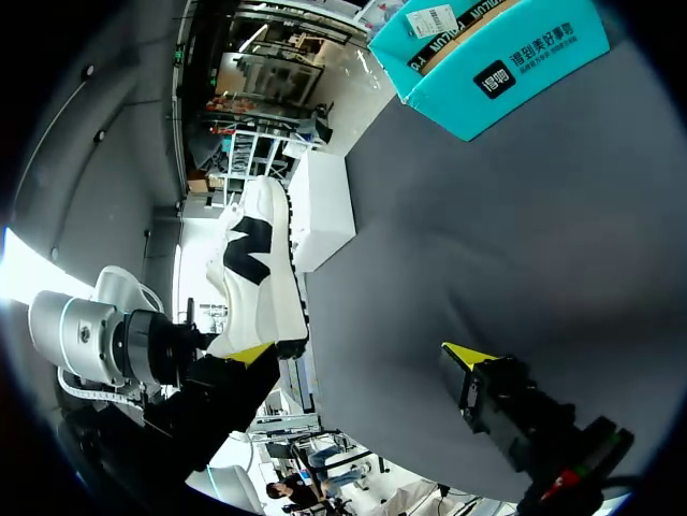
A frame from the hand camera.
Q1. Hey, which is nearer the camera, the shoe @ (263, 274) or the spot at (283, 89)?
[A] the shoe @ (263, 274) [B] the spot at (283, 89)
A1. A

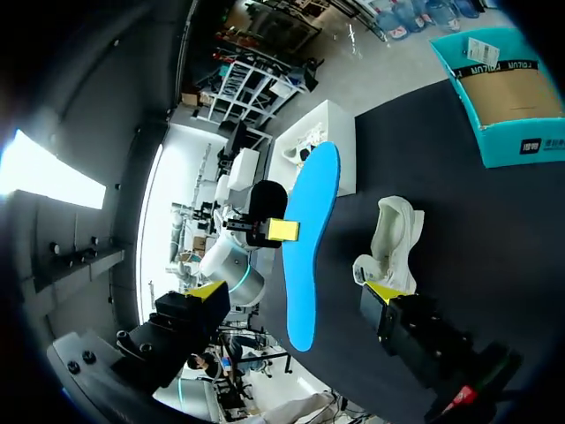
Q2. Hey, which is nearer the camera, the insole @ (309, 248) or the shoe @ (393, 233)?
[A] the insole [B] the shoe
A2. A

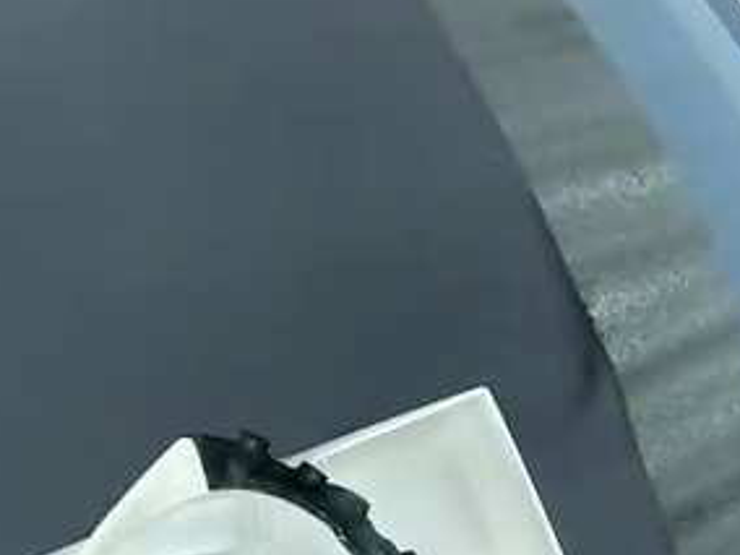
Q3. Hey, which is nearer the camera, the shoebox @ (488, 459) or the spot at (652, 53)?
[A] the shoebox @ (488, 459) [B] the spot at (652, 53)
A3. A

